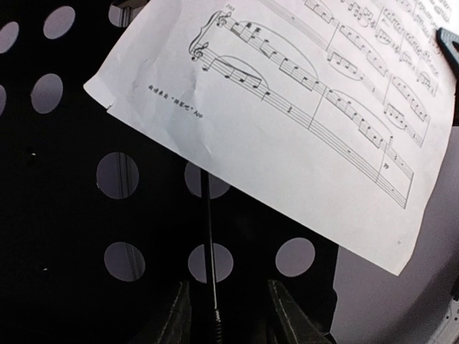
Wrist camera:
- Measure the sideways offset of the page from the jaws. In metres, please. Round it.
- Right 0.05 m.
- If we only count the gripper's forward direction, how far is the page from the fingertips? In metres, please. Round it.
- 0.07 m.
